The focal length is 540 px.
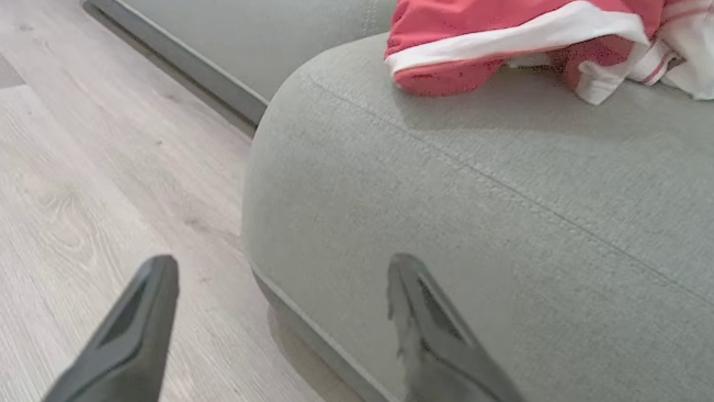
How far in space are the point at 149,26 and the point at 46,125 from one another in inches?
14.27

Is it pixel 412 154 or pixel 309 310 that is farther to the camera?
pixel 309 310

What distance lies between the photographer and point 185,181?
0.903 m

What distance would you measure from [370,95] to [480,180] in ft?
0.425

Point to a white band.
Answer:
(523, 37)

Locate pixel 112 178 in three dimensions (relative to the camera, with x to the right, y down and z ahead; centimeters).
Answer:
(-41.8, -4.0, 87.6)

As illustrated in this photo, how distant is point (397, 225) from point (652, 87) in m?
0.256

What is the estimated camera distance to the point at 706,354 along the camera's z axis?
1.058 ft

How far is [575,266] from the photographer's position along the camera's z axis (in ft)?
1.170

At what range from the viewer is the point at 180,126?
104.8 centimetres

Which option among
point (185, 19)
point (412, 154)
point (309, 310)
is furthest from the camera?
point (185, 19)

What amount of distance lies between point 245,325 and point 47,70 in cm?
86.5

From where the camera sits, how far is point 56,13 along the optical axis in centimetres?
143.2

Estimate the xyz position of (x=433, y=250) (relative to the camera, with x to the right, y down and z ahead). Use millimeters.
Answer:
(56, 37, 411)

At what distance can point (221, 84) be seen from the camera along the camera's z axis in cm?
103.6

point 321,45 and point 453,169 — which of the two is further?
point 321,45

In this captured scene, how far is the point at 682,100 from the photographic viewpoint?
47.9 cm

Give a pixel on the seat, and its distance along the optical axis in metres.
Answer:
(641, 288), 0.342 metres

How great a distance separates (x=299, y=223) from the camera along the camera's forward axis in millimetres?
513
